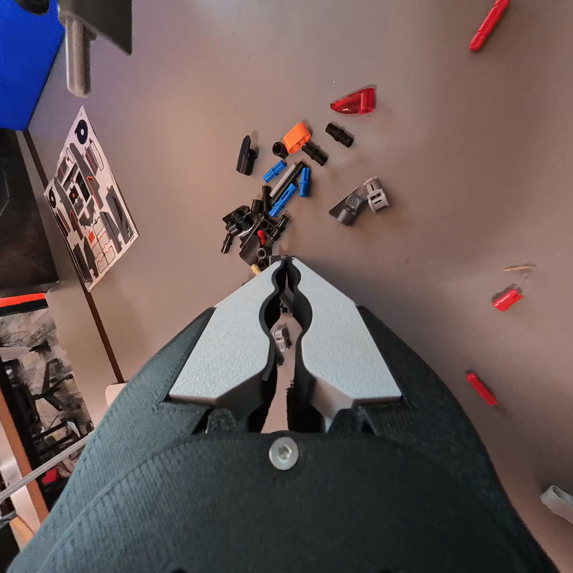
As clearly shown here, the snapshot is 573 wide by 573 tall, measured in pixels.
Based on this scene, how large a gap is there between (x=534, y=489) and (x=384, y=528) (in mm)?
140

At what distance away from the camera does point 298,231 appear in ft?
0.500

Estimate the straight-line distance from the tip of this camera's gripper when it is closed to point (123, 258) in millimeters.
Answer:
212

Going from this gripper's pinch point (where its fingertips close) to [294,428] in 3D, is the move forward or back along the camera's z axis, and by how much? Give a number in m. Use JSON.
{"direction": "forward", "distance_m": 0.028}

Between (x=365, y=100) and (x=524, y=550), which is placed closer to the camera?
(x=524, y=550)

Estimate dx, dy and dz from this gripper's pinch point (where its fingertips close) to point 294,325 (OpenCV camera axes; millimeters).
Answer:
(6, 43, 16)

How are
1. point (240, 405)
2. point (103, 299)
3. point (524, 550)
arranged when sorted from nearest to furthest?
point (524, 550)
point (240, 405)
point (103, 299)

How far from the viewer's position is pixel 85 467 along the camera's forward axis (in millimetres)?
51

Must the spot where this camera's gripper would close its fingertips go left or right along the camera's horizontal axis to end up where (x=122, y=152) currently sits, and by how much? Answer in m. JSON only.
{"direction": "left", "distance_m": 0.155}

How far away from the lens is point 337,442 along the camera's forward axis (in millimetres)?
51

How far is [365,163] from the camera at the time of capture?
0.414 feet

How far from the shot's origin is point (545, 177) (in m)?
0.095

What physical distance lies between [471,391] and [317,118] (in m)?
0.166

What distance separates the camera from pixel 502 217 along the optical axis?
10.3cm

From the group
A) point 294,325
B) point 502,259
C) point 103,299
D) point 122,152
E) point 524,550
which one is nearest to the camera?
point 524,550

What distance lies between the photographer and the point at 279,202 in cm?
15.0

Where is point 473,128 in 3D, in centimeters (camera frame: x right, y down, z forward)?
(8.0, -6.7, 10.2)

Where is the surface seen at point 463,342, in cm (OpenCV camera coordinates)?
(8.8, 2.8, 11.9)

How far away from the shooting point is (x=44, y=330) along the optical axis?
289.7 cm

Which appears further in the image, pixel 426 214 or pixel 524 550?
pixel 426 214

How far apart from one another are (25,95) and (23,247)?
0.191 m

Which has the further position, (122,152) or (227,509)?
(122,152)

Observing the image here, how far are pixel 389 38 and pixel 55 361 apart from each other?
13.364 feet

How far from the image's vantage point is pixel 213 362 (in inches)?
2.88

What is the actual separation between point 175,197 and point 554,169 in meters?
0.229

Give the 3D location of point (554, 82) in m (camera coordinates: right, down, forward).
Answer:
(0.099, -0.076, 0.089)

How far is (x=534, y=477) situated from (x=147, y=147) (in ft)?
1.092
